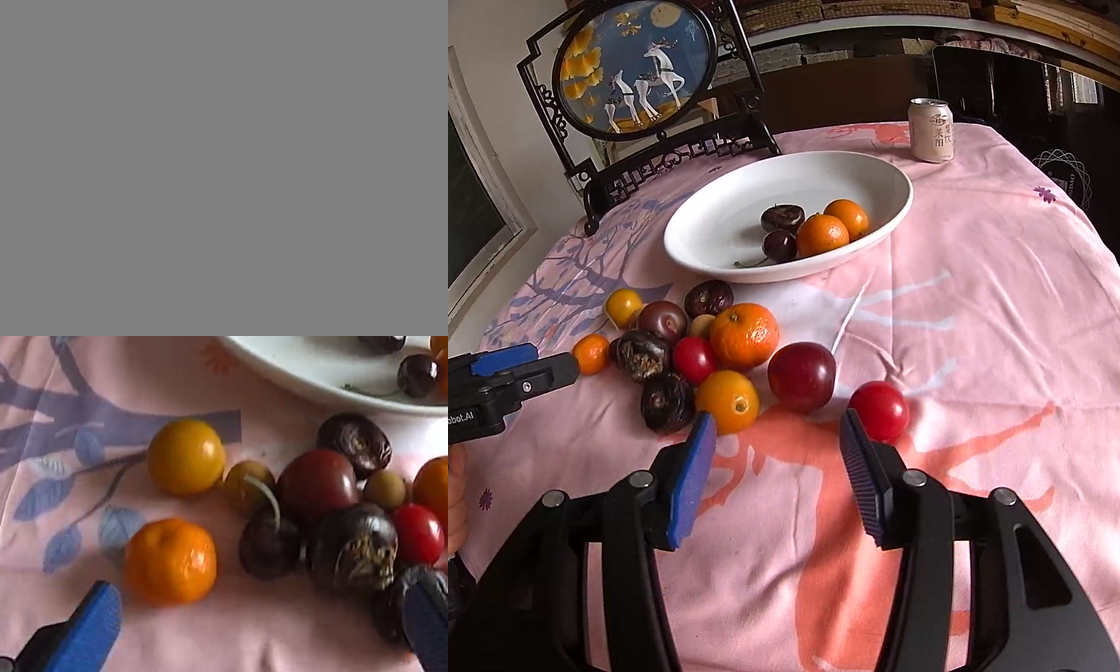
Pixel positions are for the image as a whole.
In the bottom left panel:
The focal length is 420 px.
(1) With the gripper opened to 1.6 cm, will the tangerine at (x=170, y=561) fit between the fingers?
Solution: nope
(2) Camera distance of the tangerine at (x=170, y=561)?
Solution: 155 mm
